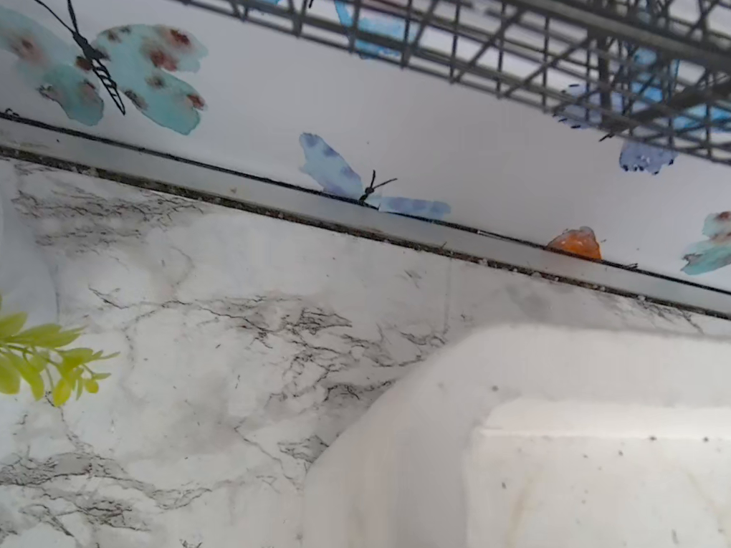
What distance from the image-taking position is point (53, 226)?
1.180 feet

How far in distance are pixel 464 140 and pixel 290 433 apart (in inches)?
9.24

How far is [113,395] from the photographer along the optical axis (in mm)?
326

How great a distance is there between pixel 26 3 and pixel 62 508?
283 millimetres

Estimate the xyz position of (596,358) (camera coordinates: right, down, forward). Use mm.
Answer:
(50, 17, 100)

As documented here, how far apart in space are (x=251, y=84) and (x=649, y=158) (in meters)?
0.28

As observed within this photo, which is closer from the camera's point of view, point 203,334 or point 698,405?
point 698,405

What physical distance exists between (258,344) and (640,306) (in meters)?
0.34

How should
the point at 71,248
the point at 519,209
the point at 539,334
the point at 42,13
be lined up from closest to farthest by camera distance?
the point at 539,334, the point at 42,13, the point at 71,248, the point at 519,209

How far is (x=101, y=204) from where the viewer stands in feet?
1.22

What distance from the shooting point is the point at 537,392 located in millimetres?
94

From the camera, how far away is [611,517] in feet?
0.42

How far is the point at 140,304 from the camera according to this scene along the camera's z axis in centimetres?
35.2

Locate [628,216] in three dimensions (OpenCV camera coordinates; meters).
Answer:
(0.222, -0.043, 0.402)

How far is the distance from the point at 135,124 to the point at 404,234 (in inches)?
8.74

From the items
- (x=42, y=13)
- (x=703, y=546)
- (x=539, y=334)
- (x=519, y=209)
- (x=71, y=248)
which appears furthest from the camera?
(x=519, y=209)

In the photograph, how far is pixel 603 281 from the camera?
17.57 inches

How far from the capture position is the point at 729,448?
136 mm

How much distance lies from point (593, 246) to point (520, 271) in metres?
0.08

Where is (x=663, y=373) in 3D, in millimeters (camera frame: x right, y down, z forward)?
(67, 21, 102)

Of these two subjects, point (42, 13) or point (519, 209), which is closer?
point (42, 13)

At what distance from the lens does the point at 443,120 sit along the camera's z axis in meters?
0.35

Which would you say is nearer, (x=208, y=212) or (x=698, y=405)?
(x=698, y=405)
